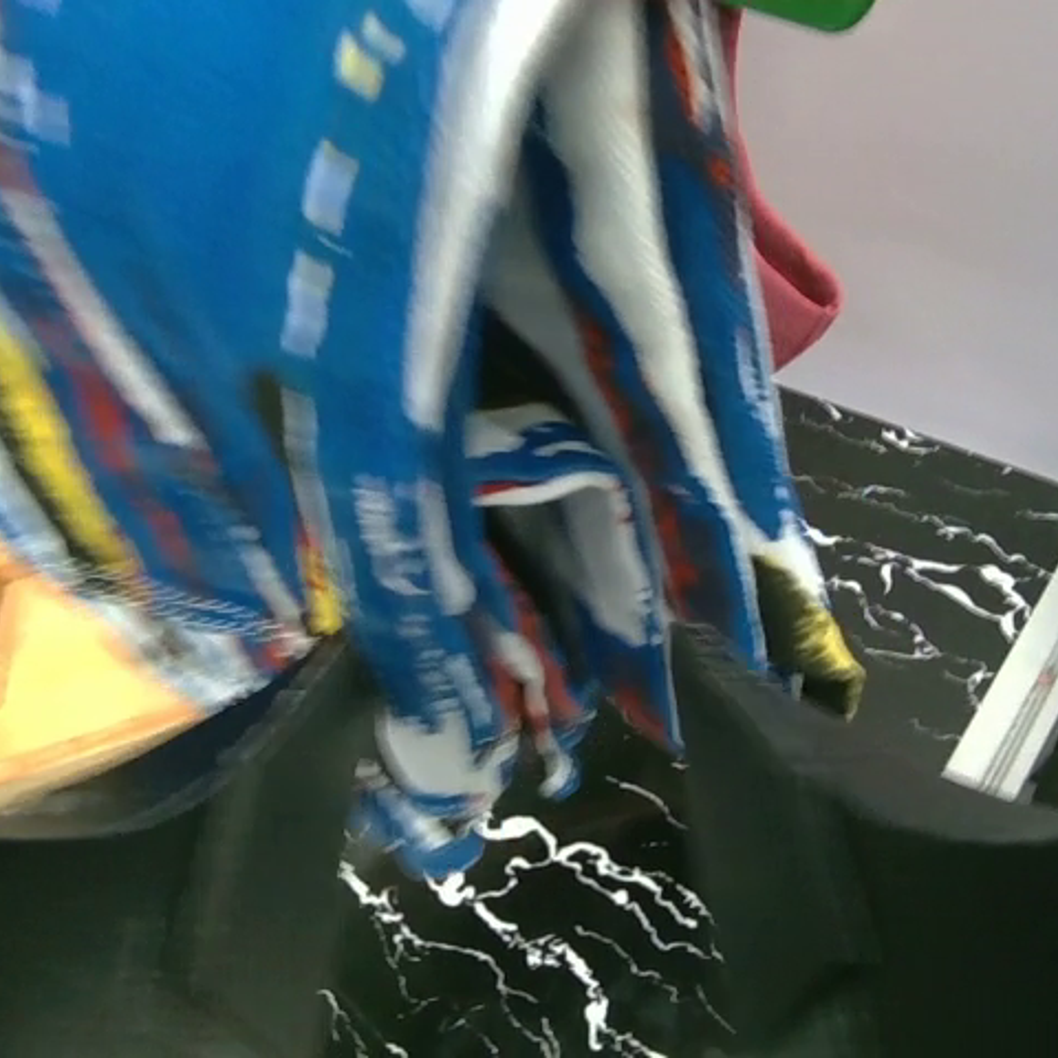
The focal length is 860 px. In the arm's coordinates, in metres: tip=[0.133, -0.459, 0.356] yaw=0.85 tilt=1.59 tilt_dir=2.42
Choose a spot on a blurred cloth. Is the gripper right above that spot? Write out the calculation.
Blurred cloth: at (380, 373)
Going straight down, the gripper lands at: (527, 648)
Offset right in the image ≈ -0.006 m
Offset up in the image ≈ -0.004 m
Image right, in the arm's axes = (cos(yaw), sin(yaw)) = (cos(0.85), sin(0.85)) = (0.660, 0.751)
Image up, in the arm's axes = (-sin(yaw), cos(yaw)) = (-0.751, 0.660)
Move = offset right · image right + offset up · image up = -0.006 · (0.660, 0.751) + (-0.004) · (-0.751, 0.660) = (-0.001, -0.007) m
Goal = tip + move = (0.133, -0.459) + (-0.001, -0.007) = (0.132, -0.466) m
Length of the move = √((-0.001)² + (-0.007)²) = 0.007 m
Lined up (within 0.02 m)? 0.007 < 0.02, so yes
